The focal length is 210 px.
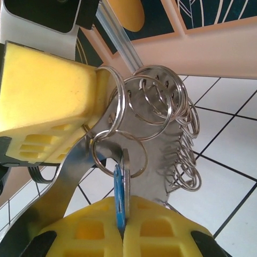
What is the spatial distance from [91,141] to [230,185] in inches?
11.15

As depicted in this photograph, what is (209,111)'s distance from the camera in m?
0.433

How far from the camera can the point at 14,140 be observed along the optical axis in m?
0.076

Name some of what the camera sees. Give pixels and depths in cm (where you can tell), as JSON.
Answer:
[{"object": "keys", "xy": [118, 185], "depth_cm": 7.6}, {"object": "flat metal keyring", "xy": [70, 182]}]

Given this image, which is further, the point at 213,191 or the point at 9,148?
the point at 213,191

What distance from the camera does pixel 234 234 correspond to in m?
0.254

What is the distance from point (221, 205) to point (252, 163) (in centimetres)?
7.6

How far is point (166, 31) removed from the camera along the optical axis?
1.817 feet

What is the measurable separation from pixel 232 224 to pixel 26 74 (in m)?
0.287

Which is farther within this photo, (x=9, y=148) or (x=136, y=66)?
(x=136, y=66)

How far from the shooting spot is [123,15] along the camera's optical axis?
0.640 meters

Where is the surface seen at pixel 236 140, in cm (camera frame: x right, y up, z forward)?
(17.4, -2.0, 34.9)

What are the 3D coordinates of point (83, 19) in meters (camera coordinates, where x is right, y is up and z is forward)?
(-0.031, 0.076, 0.146)

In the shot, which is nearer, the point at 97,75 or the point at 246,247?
the point at 97,75

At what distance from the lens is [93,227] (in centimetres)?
7.0

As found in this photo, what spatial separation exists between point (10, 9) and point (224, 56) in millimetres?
460

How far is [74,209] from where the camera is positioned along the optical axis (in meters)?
0.434

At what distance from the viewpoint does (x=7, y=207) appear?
0.586 metres
